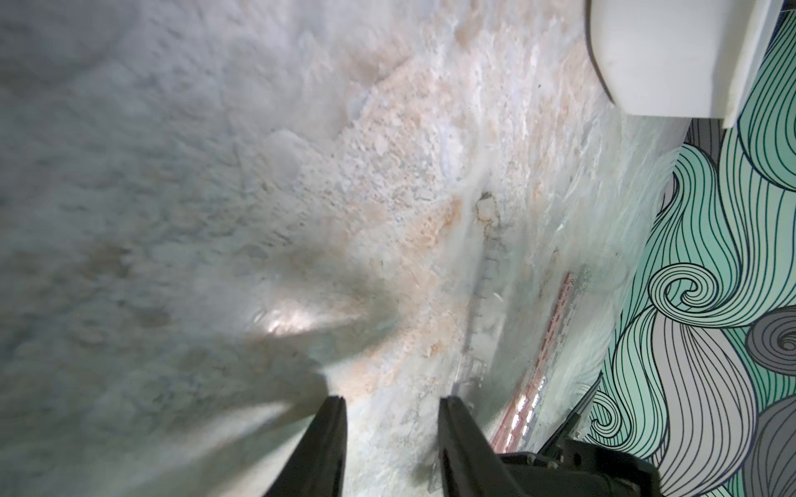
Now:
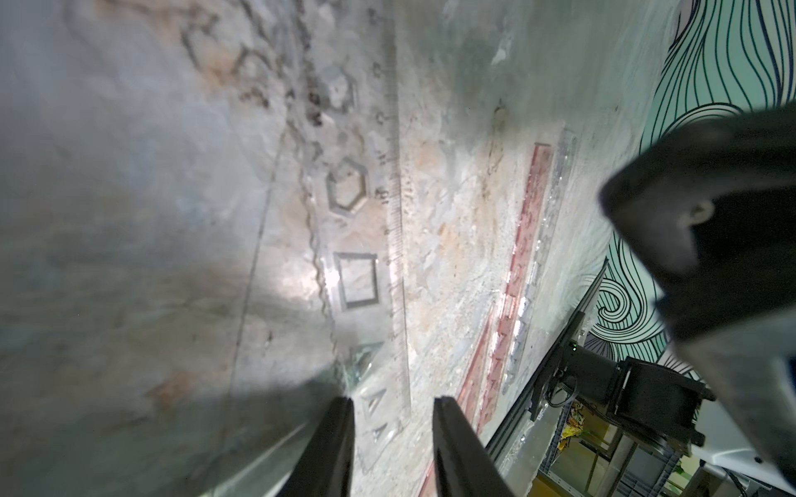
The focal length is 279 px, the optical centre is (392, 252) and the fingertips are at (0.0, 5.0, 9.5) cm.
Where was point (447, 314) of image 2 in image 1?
[508, 364]
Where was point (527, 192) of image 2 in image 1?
[559, 299]
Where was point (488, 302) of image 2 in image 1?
[525, 367]
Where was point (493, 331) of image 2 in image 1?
[523, 392]
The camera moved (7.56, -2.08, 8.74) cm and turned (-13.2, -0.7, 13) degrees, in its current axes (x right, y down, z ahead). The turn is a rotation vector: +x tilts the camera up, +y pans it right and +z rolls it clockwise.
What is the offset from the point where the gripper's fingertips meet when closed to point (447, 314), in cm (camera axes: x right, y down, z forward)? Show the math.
Same point in image 1: (508, 364)
Lens distortion: small
With the camera's turn undone = (508, 364) rotated by (13.2, 0.7, -13) degrees = (520, 268)
Disparity in x = 520 - 447 = 73 px
Pixels from centre = 520 - 392 = 128 px
Depth = (focal length · move right - pixels from centre · move ahead) / disparity = (279 · 7.56 - 128 · 8.74) / 73 = (2109.24 - 1118.72) / 73 = 990.52 / 73 = 13.6 cm
Right of the camera ≈ 2.7 cm
Down from the camera ≈ 2.8 cm
From the fingertips = (right, down, depth) - fingertips = (2.7, 2.8, 13.6) - (0.0, 5.0, 9.5) = (2.7, -2.2, 4.1) cm
Between the fingers? no
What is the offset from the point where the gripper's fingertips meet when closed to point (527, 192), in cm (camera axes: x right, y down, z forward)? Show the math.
Same point in image 1: (559, 299)
Lens distortion: small
With the camera's turn undone = (559, 299) rotated by (13.2, 0.7, -13) degrees = (563, 195)
Disparity in x = 563 - 527 = 36 px
Pixels from centre = 563 - 392 = 171 px
Depth = (focal length · move right - pixels from centre · move ahead) / disparity = (279 · 7.56 - 171 · 8.74) / 36 = (2109.24 - 1494.54) / 36 = 614.7 / 36 = 17.1 cm
Right of the camera ≈ 8.4 cm
Down from the camera ≈ -3.5 cm
From the fingertips = (right, down, depth) - fingertips = (8.4, -3.5, 17.1) - (0.0, 5.0, 9.5) = (8.4, -8.5, 7.6) cm
Between the fingers? no
